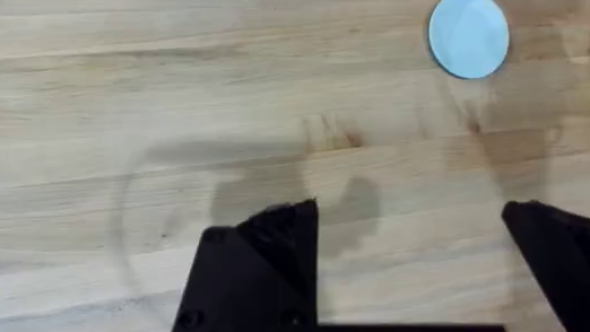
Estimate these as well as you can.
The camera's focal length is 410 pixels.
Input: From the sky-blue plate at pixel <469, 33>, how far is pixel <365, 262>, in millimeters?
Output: They're about 330 millimeters apart.
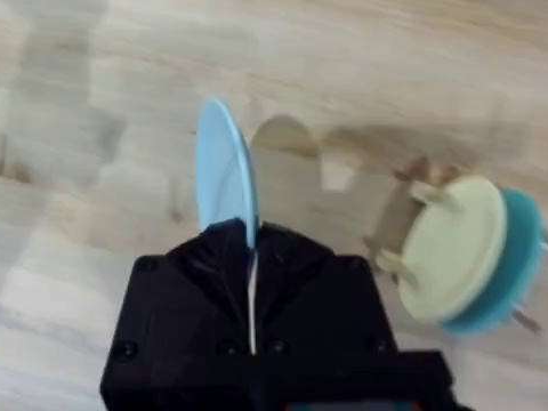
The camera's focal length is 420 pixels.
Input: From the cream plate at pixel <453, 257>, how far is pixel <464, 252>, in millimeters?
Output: They're about 11 millimeters apart.
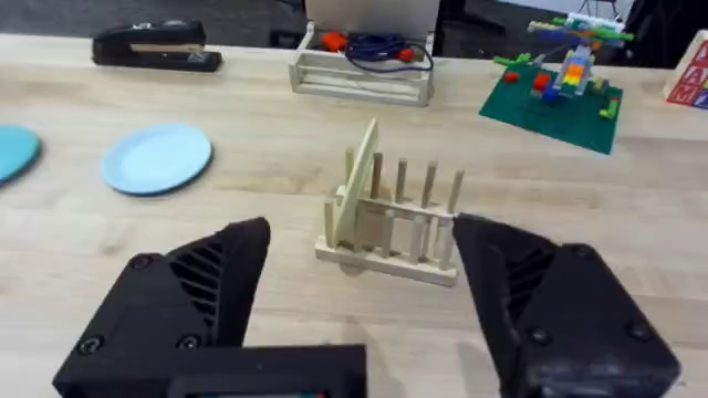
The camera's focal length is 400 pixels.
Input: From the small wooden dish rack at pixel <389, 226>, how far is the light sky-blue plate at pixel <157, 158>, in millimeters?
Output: They're about 287 millimeters apart.
